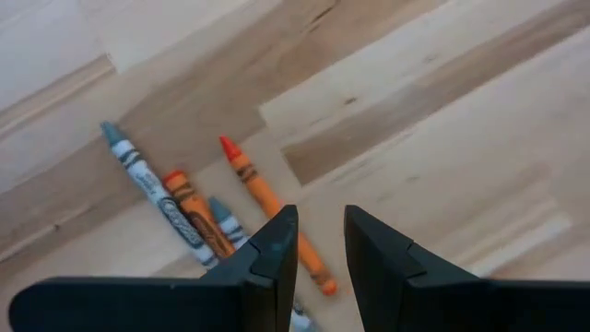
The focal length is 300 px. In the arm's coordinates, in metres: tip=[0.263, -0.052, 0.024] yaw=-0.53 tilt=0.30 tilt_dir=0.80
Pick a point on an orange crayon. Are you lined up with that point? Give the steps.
Orange crayon: pixel (194, 203)
Where the gripper would land: (312, 203)
Error right in the picture ~ -0.056 m
Error up in the picture ~ 0.001 m
Picture right, in the arm's axes = (cos(yaw), sin(yaw)) = (cos(-0.53), sin(-0.53)) = (0.863, -0.506)
Picture up, in the arm's axes = (-sin(yaw), cos(yaw)) = (0.506, 0.863)
Move = error right * picture right + error up * picture up = -0.056 * (0.863, -0.506) + 0.001 * (0.506, 0.863) = (-0.048, 0.029) m
Target = tip + move = (0.263, -0.052) + (-0.048, 0.029) = (0.215, -0.023) m
Length of the move = sqrt((-0.048)**2 + 0.029**2) = 0.056 m
Lined up (within 0.02 m)? 0.056 >= 0.02, so no
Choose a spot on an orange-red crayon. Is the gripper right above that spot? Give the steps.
Orange-red crayon: pixel (256, 185)
Where the gripper would land: (312, 203)
Error right in the picture ~ -0.027 m
Error up in the picture ~ 0.009 m
Picture right, in the arm's axes = (cos(yaw), sin(yaw)) = (cos(-0.53), sin(-0.53)) = (0.863, -0.506)
Picture up, in the arm's axes = (-sin(yaw), cos(yaw)) = (0.506, 0.863)
Move = error right * picture right + error up * picture up = -0.027 * (0.863, -0.506) + 0.009 * (0.506, 0.863) = (-0.019, 0.021) m
Target = tip + move = (0.263, -0.052) + (-0.019, 0.021) = (0.244, -0.031) m
Length of the move = sqrt((-0.019)**2 + 0.021**2) = 0.028 m
Lined up (within 0.02 m)? 0.028 >= 0.02, so no
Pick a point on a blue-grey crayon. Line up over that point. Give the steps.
Blue-grey crayon: pixel (140, 171)
Where the gripper would land: (312, 203)
Error right in the picture ~ -0.079 m
Error up in the picture ~ 0.016 m
Picture right, in the arm's axes = (cos(yaw), sin(yaw)) = (cos(-0.53), sin(-0.53)) = (0.863, -0.506)
Picture up, in the arm's axes = (-sin(yaw), cos(yaw)) = (0.506, 0.863)
Move = error right * picture right + error up * picture up = -0.079 * (0.863, -0.506) + 0.016 * (0.506, 0.863) = (-0.060, 0.054) m
Target = tip + move = (0.263, -0.052) + (-0.060, 0.054) = (0.203, 0.002) m
Length of the move = sqrt((-0.060)**2 + 0.054**2) = 0.081 m
Lined up before the move (within 0.02 m)? 0.081 >= 0.02, so no
